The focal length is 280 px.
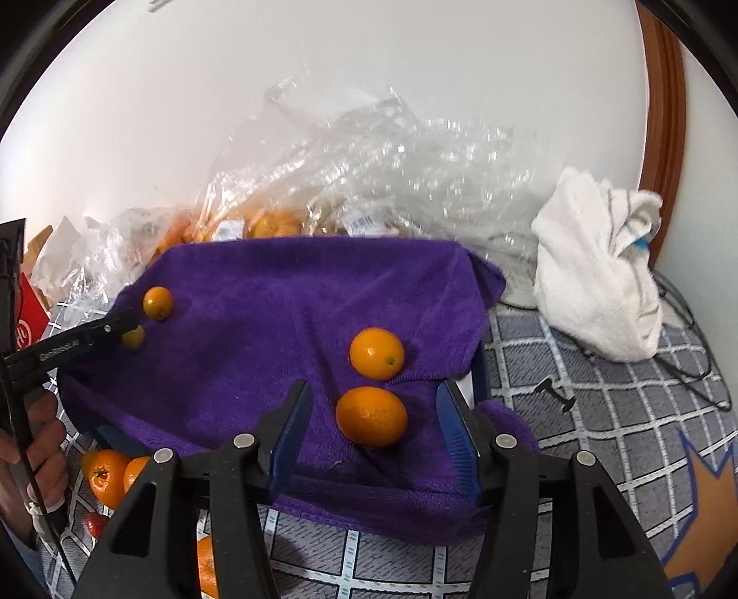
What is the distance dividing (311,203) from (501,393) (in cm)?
29.2

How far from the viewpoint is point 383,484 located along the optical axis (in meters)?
0.119

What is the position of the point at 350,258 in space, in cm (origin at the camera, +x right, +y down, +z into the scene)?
(-2.1, -4.9, 24.8)

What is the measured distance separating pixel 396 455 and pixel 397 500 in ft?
0.128

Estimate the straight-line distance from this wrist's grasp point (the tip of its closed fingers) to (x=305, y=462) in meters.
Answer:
0.057

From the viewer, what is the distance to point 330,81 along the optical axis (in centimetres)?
27.5

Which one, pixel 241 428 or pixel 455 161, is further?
pixel 455 161

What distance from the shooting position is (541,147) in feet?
0.984

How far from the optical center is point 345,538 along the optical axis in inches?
4.14

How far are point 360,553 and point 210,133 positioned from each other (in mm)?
510

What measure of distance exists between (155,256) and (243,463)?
36.2cm

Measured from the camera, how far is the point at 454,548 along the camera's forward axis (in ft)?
0.319

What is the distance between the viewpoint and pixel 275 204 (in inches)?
12.98

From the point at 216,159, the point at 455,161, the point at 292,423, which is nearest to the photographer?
the point at 292,423

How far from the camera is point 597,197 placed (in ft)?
0.575

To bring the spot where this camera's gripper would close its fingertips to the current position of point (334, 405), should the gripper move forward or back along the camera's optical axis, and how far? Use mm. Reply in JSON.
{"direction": "forward", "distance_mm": 31}

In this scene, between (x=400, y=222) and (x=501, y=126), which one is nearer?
(x=400, y=222)

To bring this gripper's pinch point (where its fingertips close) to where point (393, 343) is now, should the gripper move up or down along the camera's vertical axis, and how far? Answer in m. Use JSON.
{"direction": "up", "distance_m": 0.019}

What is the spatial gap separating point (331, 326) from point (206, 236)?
0.835ft

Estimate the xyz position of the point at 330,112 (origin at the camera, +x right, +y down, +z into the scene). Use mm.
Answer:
(-57, -262, 299)

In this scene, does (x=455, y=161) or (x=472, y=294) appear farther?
(x=455, y=161)

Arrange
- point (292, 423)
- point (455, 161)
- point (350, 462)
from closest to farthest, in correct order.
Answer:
1. point (292, 423)
2. point (350, 462)
3. point (455, 161)

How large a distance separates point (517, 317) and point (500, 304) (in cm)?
2.7

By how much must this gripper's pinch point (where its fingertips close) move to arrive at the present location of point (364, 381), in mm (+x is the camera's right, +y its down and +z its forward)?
(-8, 6, 43)

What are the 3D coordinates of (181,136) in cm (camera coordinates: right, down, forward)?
(-31.6, -28.9, 31.4)

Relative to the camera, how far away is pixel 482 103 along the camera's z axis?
27.7 cm

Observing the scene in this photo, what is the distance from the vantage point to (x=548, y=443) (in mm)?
130
